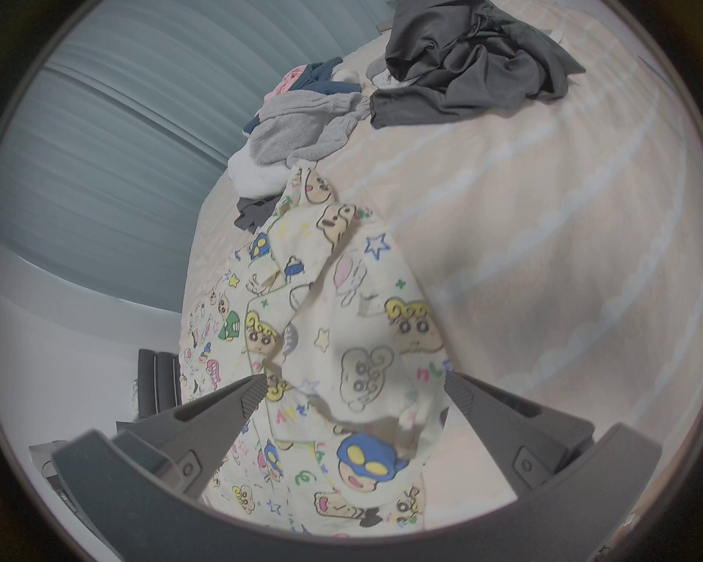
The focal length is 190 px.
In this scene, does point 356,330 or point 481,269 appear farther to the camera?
point 356,330

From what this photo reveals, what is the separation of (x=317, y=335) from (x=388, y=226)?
0.12 meters

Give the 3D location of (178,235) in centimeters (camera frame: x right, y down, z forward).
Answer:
(-134.0, -35.8, 112.9)

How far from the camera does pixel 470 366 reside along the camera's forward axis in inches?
4.15

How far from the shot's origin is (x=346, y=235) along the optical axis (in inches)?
7.32

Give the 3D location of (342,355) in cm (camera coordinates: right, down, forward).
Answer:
(-0.7, 6.4, 15.7)

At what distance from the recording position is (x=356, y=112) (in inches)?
9.59

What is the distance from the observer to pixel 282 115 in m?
0.24

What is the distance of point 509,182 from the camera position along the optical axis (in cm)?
11.7

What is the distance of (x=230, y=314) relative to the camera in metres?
0.25

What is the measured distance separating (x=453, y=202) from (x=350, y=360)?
160 millimetres

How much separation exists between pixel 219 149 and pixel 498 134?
4.502 ft

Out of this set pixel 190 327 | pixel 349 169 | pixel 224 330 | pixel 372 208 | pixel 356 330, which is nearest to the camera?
pixel 356 330

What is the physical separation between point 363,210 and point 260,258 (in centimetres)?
15.2

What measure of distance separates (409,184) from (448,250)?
83mm

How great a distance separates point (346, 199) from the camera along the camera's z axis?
0.21 metres

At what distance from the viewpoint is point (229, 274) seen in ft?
1.03

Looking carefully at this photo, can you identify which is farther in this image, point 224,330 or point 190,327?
point 190,327

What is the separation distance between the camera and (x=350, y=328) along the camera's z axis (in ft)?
0.53

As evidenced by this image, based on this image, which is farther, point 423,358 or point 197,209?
point 197,209

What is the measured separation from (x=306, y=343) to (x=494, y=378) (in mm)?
161

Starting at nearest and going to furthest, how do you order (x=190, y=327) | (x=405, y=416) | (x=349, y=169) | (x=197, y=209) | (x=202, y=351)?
(x=405, y=416) → (x=349, y=169) → (x=202, y=351) → (x=190, y=327) → (x=197, y=209)

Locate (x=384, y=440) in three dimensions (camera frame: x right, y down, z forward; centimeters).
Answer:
(2.5, 11.9, 11.5)
